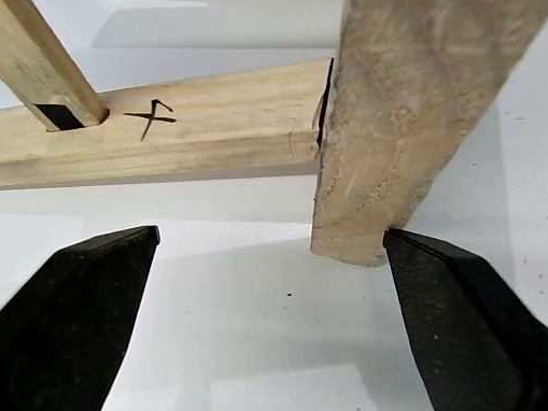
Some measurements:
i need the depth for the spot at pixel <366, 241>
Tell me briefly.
Seen from the camera, the spot at pixel <366, 241> lies at a depth of 4.2 inches.
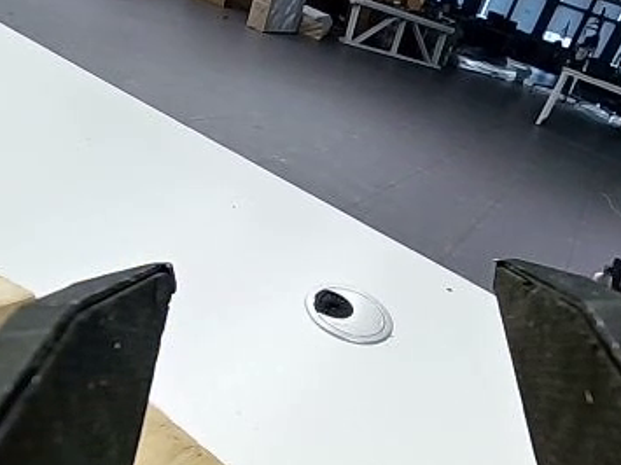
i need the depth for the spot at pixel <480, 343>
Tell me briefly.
Seen from the camera, the spot at pixel <480, 343> lies at a depth of 13.8 inches.
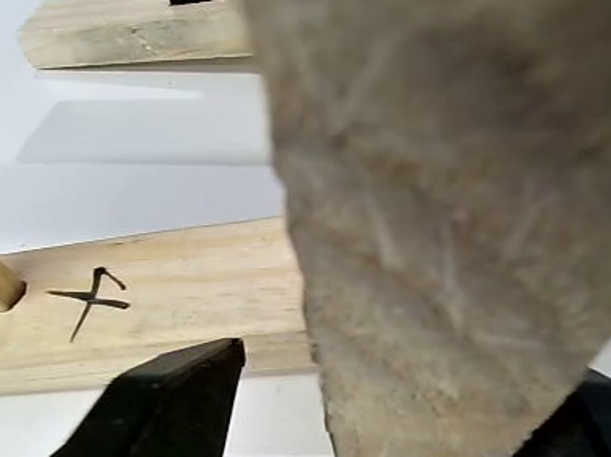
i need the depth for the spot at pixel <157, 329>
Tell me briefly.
Seen from the camera, the spot at pixel <157, 329> lies at a depth of 5.2 inches.
